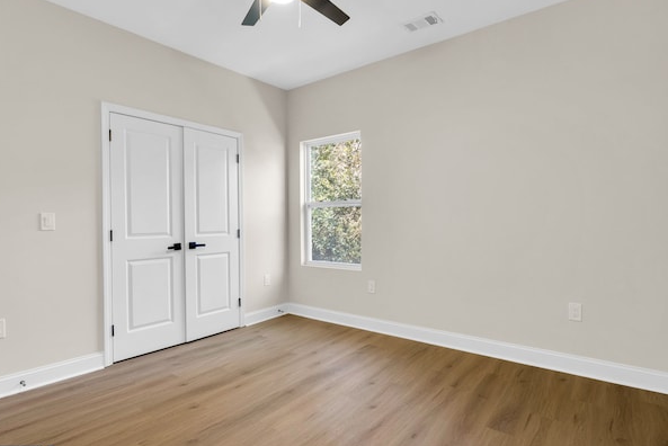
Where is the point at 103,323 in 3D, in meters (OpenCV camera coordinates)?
(-1.90, 0.83, 2.96)

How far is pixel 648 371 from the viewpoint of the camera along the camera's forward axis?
236cm

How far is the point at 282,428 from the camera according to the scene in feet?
6.57

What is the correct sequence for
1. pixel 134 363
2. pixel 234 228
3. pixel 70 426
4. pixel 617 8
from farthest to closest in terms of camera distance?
1. pixel 234 228
2. pixel 134 363
3. pixel 617 8
4. pixel 70 426

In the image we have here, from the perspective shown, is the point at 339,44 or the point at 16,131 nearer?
the point at 16,131

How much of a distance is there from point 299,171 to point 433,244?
77.5 inches

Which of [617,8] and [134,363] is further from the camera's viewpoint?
[134,363]

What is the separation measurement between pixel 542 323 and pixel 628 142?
1472 millimetres

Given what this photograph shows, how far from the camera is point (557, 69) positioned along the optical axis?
2723 millimetres

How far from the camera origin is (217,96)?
382 cm

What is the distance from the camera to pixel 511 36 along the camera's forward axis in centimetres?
293

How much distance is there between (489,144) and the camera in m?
3.03

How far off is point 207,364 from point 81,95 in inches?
94.5

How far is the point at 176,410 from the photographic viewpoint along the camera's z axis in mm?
2236

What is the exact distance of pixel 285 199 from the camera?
4.57 metres

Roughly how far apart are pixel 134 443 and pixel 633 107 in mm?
3779

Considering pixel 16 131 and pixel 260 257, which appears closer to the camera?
pixel 16 131

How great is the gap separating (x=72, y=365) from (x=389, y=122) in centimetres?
348

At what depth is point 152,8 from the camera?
9.25 ft

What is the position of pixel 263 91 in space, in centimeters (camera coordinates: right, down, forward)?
(-85, -157, 429)

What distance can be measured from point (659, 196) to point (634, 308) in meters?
0.79

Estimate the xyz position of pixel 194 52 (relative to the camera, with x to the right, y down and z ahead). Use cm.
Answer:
(-136, -167, 352)

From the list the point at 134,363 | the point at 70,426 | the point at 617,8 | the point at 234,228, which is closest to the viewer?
the point at 70,426
